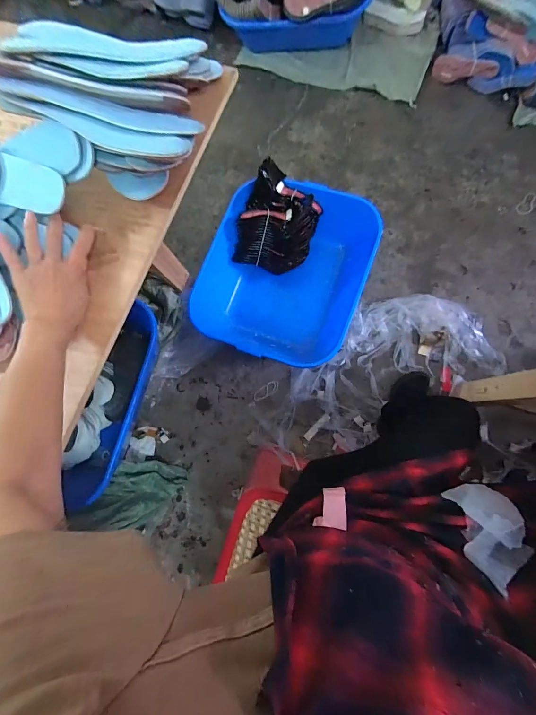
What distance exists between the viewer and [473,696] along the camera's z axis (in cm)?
17.9

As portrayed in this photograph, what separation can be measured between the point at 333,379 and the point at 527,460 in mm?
666

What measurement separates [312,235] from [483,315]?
2.114 feet

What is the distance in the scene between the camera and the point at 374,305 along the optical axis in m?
1.127

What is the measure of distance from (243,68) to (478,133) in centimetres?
102.7

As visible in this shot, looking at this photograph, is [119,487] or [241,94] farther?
[241,94]

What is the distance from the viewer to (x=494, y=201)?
1130mm

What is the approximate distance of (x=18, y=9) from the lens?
164.5 centimetres

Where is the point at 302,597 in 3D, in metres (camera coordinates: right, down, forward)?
(0.024, 0.165, 0.218)

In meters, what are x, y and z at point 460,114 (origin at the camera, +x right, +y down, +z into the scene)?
(0.776, -0.982, 1.281)

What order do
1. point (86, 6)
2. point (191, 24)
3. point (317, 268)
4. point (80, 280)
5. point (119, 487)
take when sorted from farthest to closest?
point (86, 6) > point (191, 24) > point (317, 268) > point (119, 487) > point (80, 280)

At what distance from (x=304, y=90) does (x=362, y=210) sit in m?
0.683

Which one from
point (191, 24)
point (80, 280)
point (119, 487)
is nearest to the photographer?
point (80, 280)

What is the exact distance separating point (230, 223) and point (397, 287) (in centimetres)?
63.5

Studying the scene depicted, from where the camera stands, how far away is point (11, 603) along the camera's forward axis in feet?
0.583

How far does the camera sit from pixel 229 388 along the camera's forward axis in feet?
3.710

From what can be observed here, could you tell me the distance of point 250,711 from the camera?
6.23 inches

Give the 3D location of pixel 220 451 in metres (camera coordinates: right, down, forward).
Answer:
(-0.165, 0.326, 1.102)

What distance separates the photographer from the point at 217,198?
1.251 m

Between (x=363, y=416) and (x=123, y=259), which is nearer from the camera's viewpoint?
(x=123, y=259)

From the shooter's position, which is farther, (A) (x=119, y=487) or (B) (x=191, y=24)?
(B) (x=191, y=24)

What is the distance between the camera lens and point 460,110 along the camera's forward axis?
1279 millimetres

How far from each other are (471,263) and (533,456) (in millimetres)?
664
